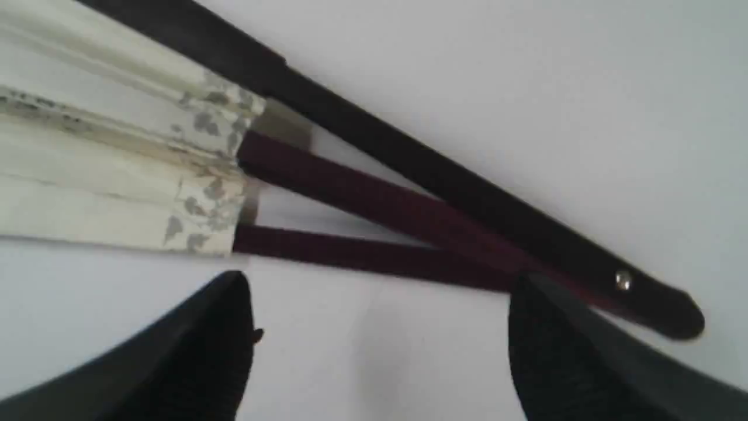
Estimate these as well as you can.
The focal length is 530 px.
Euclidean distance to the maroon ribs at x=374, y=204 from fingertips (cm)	3.9
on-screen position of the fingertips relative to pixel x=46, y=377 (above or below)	above
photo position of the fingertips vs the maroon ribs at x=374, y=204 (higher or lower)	lower
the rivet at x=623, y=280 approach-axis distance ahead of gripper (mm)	26
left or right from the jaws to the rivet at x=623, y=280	right
